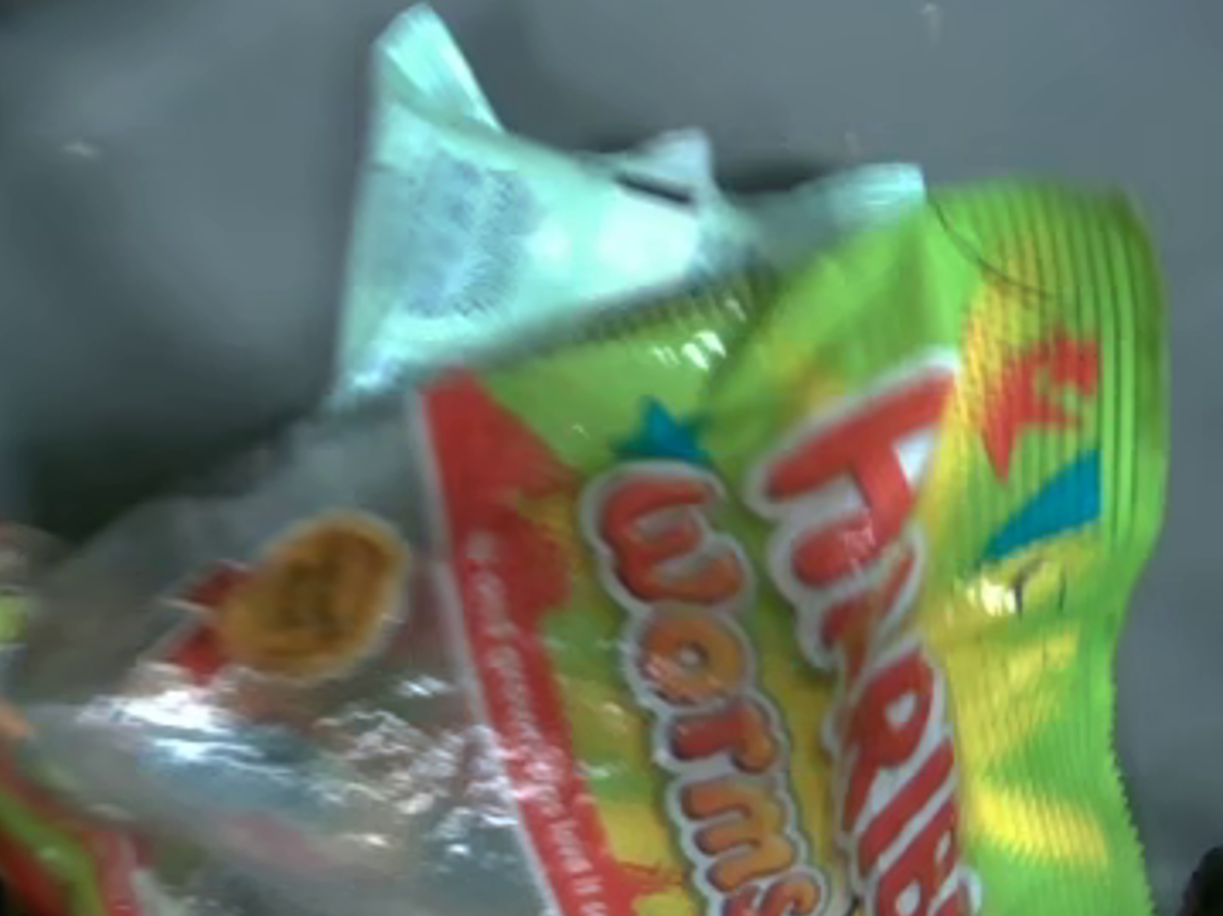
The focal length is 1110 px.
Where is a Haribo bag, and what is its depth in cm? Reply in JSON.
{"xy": [577, 716], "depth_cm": 13.0}
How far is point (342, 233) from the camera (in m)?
0.179
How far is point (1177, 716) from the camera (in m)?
0.184
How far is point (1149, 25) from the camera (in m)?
0.178
